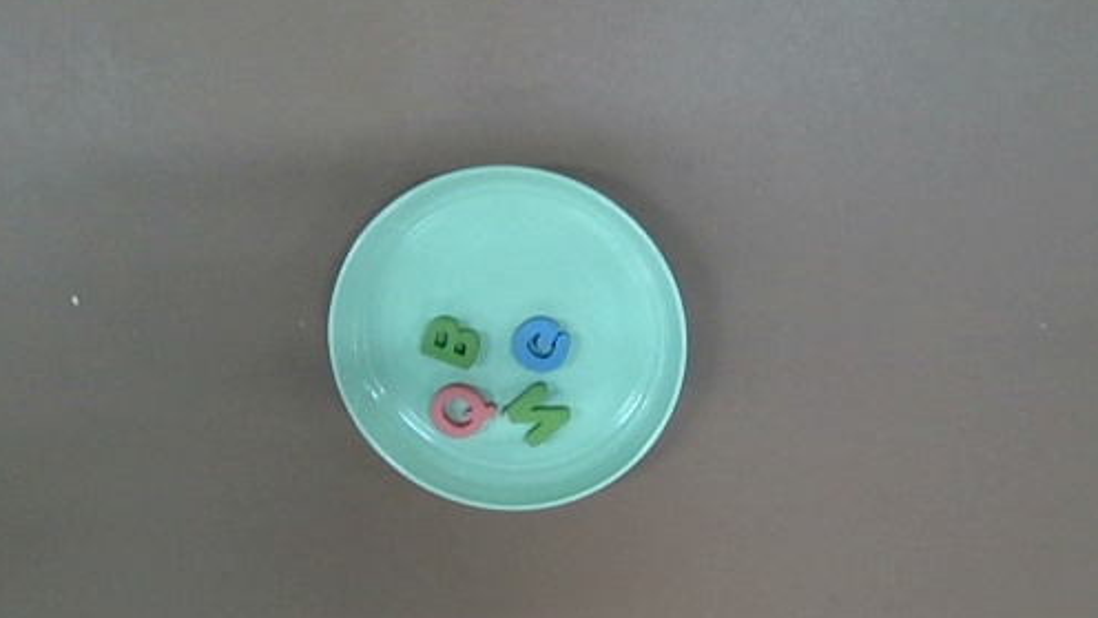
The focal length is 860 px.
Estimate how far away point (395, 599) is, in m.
0.551
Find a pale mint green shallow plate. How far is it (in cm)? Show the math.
Location: (488, 244)
Opposite edges: (330, 337), (685, 337)
Size in pixels = 685 - 330 = 355 px
Real size ≈ 19.8 cm
Distance = focal length × real size / size in pixels = 860 × 19.8 / 355 = 48.0 cm
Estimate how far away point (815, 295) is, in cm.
49.3
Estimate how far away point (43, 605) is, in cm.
55.1
